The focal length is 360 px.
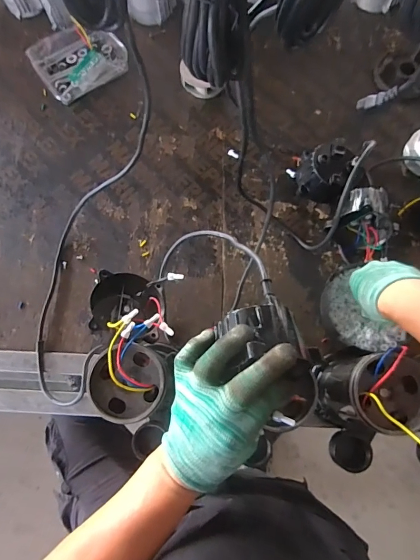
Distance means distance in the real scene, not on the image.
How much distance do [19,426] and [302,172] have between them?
1.332 metres

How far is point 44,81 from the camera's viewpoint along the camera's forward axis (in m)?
0.748

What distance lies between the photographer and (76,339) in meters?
0.613

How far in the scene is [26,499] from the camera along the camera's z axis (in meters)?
1.293

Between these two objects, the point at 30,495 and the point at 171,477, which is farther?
the point at 30,495

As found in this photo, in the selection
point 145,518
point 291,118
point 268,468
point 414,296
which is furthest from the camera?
point 268,468

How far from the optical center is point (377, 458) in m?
1.217

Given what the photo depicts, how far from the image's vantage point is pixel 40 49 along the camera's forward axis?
74.0 centimetres

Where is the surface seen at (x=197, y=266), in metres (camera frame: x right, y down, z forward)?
(-0.023, -0.023, 0.645)

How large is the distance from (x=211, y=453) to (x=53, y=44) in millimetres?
842

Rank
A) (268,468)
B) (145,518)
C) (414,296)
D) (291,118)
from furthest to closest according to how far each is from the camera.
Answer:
(268,468) → (291,118) → (414,296) → (145,518)

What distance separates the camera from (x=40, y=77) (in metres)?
0.744

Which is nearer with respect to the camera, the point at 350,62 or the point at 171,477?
the point at 171,477

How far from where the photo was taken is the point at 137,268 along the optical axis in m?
0.644

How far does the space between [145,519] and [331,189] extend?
0.542 metres

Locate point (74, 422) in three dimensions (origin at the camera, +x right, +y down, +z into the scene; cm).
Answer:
(-24.4, 25.7, 63.4)

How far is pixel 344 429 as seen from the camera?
530 mm

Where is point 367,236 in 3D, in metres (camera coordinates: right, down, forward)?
(0.271, -0.075, 0.611)

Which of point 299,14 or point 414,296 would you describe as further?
point 414,296

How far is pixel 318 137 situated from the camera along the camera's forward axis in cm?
70.5

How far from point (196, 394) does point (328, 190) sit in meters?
0.443

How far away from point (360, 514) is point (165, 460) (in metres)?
1.146

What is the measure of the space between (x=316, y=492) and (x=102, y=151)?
1269mm
